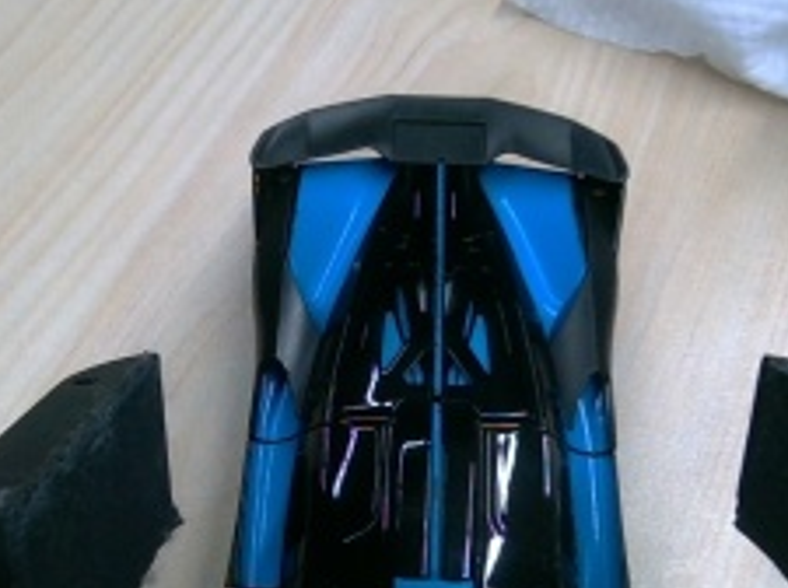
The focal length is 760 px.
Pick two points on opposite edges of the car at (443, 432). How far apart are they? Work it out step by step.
Actual size ≈ 6.1 cm
Edges: (250, 432), (614, 432)
Size in the image = 614 − 250 = 364 px
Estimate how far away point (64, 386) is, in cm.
8.8
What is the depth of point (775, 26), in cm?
17.5
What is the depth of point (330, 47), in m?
0.19
